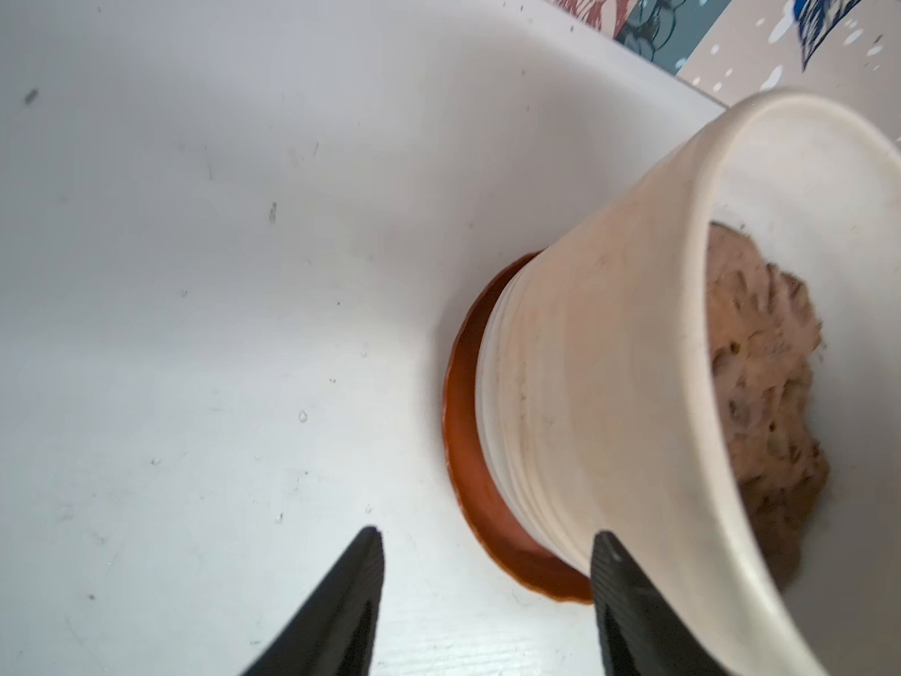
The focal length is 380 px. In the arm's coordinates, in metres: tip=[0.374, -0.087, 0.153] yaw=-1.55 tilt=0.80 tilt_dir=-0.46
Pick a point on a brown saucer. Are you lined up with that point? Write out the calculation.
Brown saucer: at (540, 571)
Going straight down, the gripper lands at: (387, 476)
Gap right in the picture ≈ 0.094 m
Gap up in the picture ≈ -0.057 m
Picture right, in the arm's axes = (cos(yaw), sin(yaw)) = (cos(-1.55), sin(-1.55)) = (0.021, -1.000)
Picture up, in the arm's axes = (-sin(yaw), cos(yaw)) = (1.000, 0.021)
Move = gap right × picture right + gap up × picture up = 0.094 × (0.021, -1.000) + (-0.057) × (1.000, 0.021) = (-0.055, -0.095) m
Goal = tip + move = (0.374, -0.087) + (-0.055, -0.095) = (0.319, -0.182) m
Length of the move = √((-0.055)² + (-0.095)²) = 0.110 m
Lined up (within 0.02 m)? 0.110 ≥ 0.02, so no
